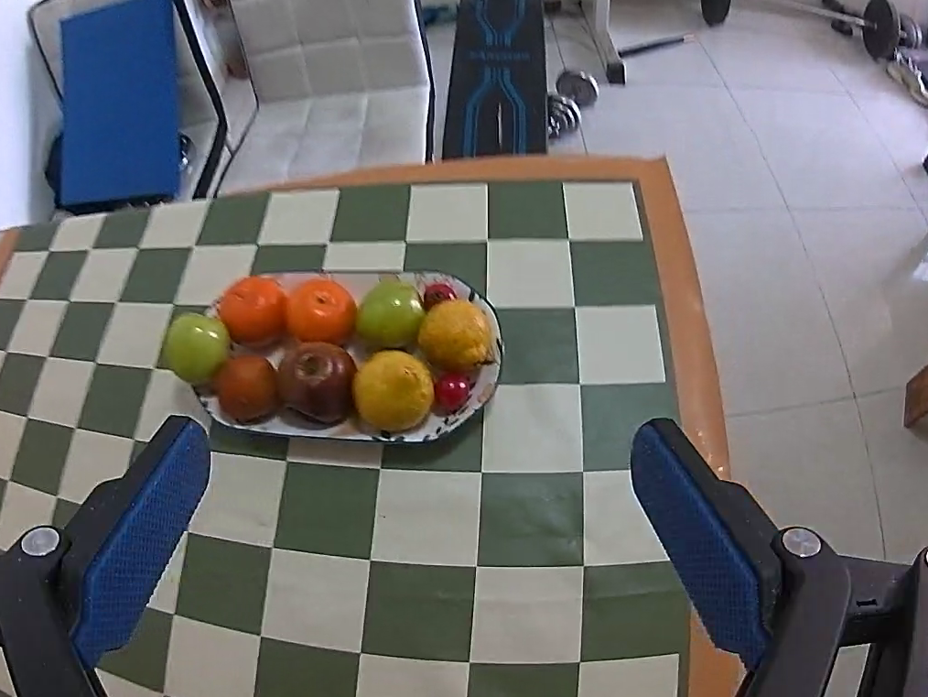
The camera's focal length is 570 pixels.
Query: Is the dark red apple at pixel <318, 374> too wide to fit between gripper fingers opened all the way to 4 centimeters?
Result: Yes.
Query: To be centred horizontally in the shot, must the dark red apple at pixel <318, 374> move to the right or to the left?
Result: Right.
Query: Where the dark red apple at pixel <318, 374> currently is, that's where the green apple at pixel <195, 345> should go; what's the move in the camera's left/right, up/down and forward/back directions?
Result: 10.8 centimeters to the right, 1.6 centimeters down and 1.8 centimeters back.
